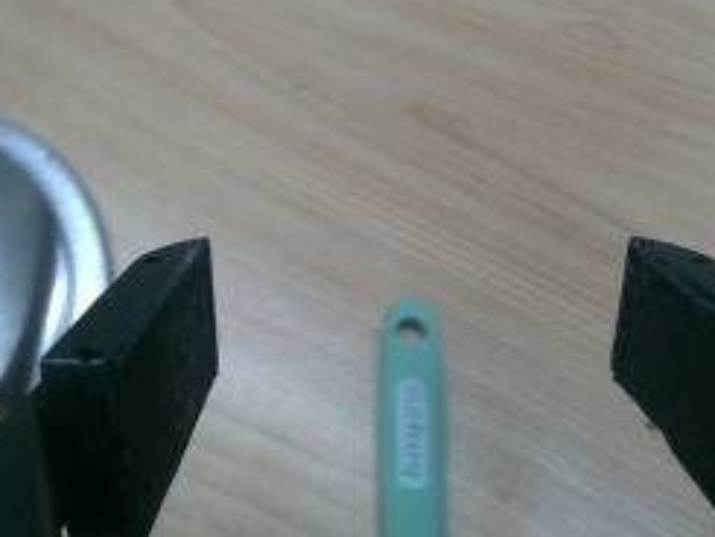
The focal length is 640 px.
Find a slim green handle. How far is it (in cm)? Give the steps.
Location: (410, 383)
Endpoints: (380, 443), (442, 443)
Span in pixels = 442 - 380 = 62 px
True span: about 1.4 cm
Depth = focal length * true span / span in pixels = 640 * 1.4 / 62 = 14.5 cm
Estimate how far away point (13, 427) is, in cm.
6.3
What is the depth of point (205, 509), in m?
0.14
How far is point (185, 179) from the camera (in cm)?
18.2
